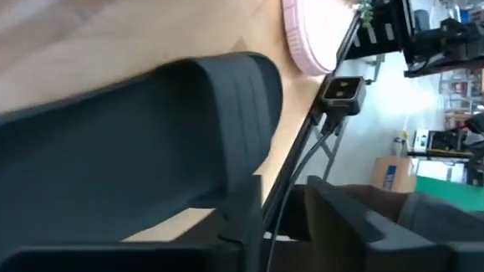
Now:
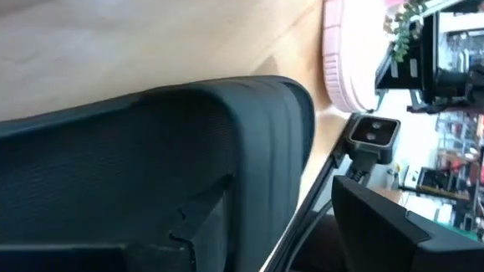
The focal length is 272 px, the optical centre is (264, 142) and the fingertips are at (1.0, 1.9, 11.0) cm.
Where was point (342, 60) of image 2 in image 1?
[301, 32]
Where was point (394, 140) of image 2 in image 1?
[359, 93]
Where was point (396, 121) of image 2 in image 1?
[359, 77]
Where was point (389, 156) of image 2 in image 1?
[356, 107]
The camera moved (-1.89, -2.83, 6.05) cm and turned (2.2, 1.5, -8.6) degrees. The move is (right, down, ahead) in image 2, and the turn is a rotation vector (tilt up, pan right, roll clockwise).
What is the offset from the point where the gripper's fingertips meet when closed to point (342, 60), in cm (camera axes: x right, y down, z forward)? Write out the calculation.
Same point in image 1: (301, 32)
Lens distortion: small
Without the rotation = (301, 32) rotated by (-2.2, -1.5, 8.6) degrees = (308, 50)
Parallax in x = 308 - 342 = -34 px
Pixels from centre = 308 - 264 = 44 px
Depth = (focal length * move right - pixels from centre * move ahead) / parallax = (272 * (-1.89) - 44 * 6.05) / (-34) = (-514.08 - 266.2) / (-34) = -780.28 / (-34) = 22.9 cm
Right of the camera = (x - centre x) * depth / focal length = (342 - 264) * 22.9 / 272 = 6.6 cm
Down from the camera = (y - centre y) * depth / focal length = (60 - 142) * 22.9 / 272 = -6.9 cm
From the fingertips = (right, down, depth) - fingertips = (6.6, -6.9, 22.9) - (1.0, 1.9, 11.0) = (5.6, -8.8, 11.9) cm
Would closing now pinch that exact spot? no
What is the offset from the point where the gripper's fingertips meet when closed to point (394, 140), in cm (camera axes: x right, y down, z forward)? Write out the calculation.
Same point in image 1: (359, 93)
Lens distortion: small
Without the rotation = (359, 93) rotated by (-2.2, -1.5, 8.6) degrees = (356, 118)
Parallax in x = 356 - 394 = -38 px
Pixels from centre = 356 - 264 = 92 px
Depth = (focal length * move right - pixels from centre * move ahead) / parallax = (272 * (-1.89) - 92 * 6.05) / (-38) = (-514.08 - 556.6) / (-38) = -1070.68 / (-38) = 28.2 cm
Right of the camera: about 13.7 cm
Down from the camera: about -0.2 cm
From the fingertips = (right, down, depth) - fingertips = (13.7, -0.2, 28.2) - (1.0, 1.9, 11.0) = (12.7, -2.1, 17.2) cm
Would closing now pinch that exact spot? no
